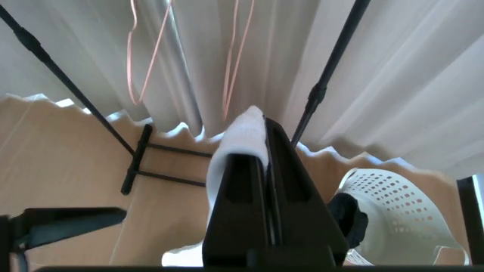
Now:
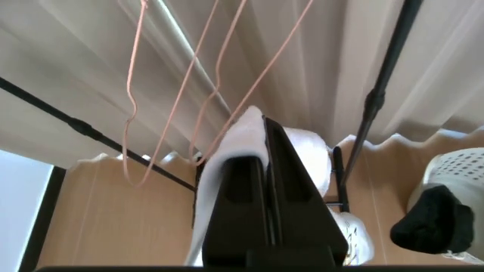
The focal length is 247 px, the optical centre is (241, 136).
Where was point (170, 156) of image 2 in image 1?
[119, 114]
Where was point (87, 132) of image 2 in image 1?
[33, 49]
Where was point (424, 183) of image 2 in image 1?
[339, 187]
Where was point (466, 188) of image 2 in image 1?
[369, 205]
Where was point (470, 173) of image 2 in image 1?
[375, 193]
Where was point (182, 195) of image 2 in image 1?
[120, 155]
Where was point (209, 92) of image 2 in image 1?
[177, 55]
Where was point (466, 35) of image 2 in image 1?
[398, 72]
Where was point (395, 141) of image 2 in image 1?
[328, 153]
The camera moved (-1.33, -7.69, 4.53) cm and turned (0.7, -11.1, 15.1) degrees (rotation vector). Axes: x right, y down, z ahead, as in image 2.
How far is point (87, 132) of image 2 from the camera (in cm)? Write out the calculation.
Match in image 1: (33, 49)
Lens distortion: small
Without the rotation = (33, 49) rotated by (-0.7, 11.1, -15.1) degrees = (92, 107)
Disparity in y = 107 - 132 = -25 px
Pixels from centre = 107 - 136 = -29 px
Depth = (focal length * move down - pixels from centre * move ahead) / disparity = (247 * (-7.69) - (-29) * 4.53) / (-25) = (-1899.43 - (-131.37)) / (-25) = -1768.06 / (-25) = 70.7 cm
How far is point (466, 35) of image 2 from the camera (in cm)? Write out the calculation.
Match in image 1: (398, 72)
Lens distortion: small
Without the rotation = (398, 72) rotated by (-0.7, 11.1, -15.1) degrees = (447, 14)
Disparity in y = 14 - 35 = -21 px
Pixels from centre = 14 - 136 = -122 px
Depth = (focal length * move down - pixels from centre * move ahead) / disparity = (247 * (-7.69) - (-122) * 4.53) / (-21) = (-1899.43 - (-552.66)) / (-21) = -1346.77 / (-21) = 64.1 cm
